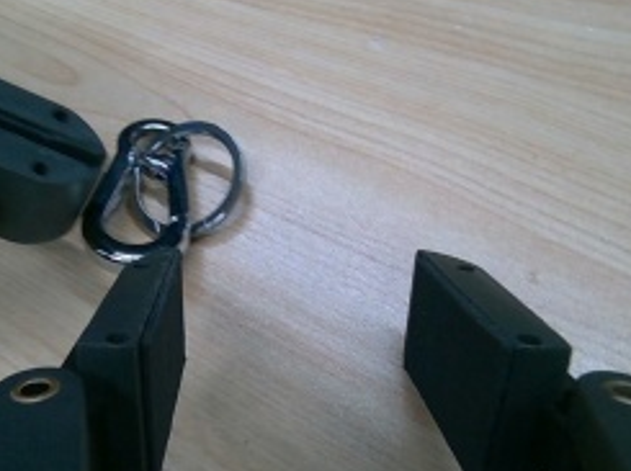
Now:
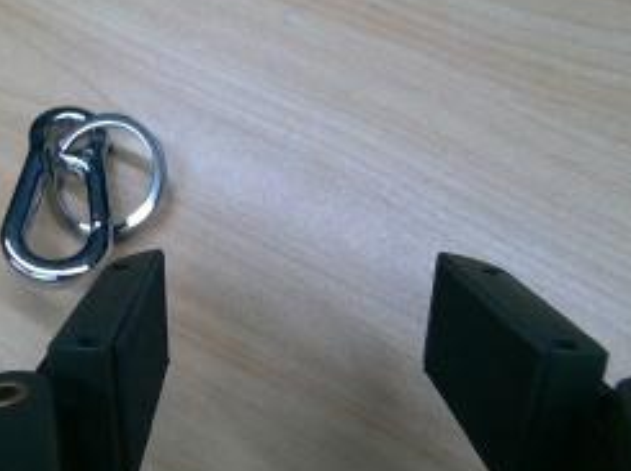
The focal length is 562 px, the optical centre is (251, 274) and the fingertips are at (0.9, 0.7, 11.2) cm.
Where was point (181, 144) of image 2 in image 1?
[261, 155]
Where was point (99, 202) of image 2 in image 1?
[178, 196]
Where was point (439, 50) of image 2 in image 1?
[523, 67]
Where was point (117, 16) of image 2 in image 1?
[206, 50]
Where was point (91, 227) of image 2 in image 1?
[167, 221]
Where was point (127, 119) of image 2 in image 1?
[208, 127]
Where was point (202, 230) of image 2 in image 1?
[276, 229]
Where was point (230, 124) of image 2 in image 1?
[309, 137]
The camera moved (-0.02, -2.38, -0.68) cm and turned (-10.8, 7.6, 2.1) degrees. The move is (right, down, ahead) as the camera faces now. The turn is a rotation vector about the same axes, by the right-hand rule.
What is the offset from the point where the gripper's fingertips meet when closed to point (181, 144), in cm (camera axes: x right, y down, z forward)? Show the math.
In image 1: (261, 155)
Lens distortion: small
Without the rotation = (261, 155) rotated by (10.8, -7.6, -2.1) degrees = (178, 38)
Parallax in y = 38 − 144 = -106 px
Pixels from centre = 38 − 274 = -236 px
Depth = (focal length × move down − pixels from centre × move ahead) ÷ parallax = (562 × (-2.38) − (-236) × (-0.68)) ÷ (-106) = (-1337.56 − 160.48) ÷ (-106) = -1498.04 ÷ (-106) = 14.1 cm
Right of the camera = (x − centre x) × depth ÷ focal length = (181 − 251) × 14.1 ÷ 562 = -1.8 cm
Down from the camera = (y − centre y) × depth ÷ focal length = (144 − 274) × 14.1 ÷ 562 = -3.3 cm
Offset = (right, down, depth) − fingertips = (-1.8, -3.3, 14.1) − (0.9, 0.7, 11.2) = (-2.7, -4.0, 2.9) cm
Would closing now pinch that exact spot? no
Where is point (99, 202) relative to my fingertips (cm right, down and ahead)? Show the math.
In image 1: (178, 196)
Lens distortion: small
Without the rotation = (178, 196) rotated by (10.8, -7.6, -2.1) degrees = (90, 84)
Parallax in y = 84 − 202 = -118 px
Pixels from centre = 84 − 274 = -190 px
Depth = (focal length × move down − pixels from centre × move ahead) ÷ parallax = (562 × (-2.38) − (-190) × (-0.68)) ÷ (-118) = (-1337.56 − 129.2) ÷ (-118) = -1466.76 ÷ (-118) = 12.4 cm
Right of the camera = (x − centre x) × depth ÷ focal length = (99 − 251) × 12.4 ÷ 562 = -3.4 cm
Down from the camera = (y − centre y) × depth ÷ focal length = (202 − 274) × 12.4 ÷ 562 = -1.6 cm
Offset = (right, down, depth) − fingertips = (-3.4, -1.6, 12.4) − (0.9, 0.7, 11.2) = (-4.3, -2.3, 1.2) cm
Would closing now pinch that exact spot? no
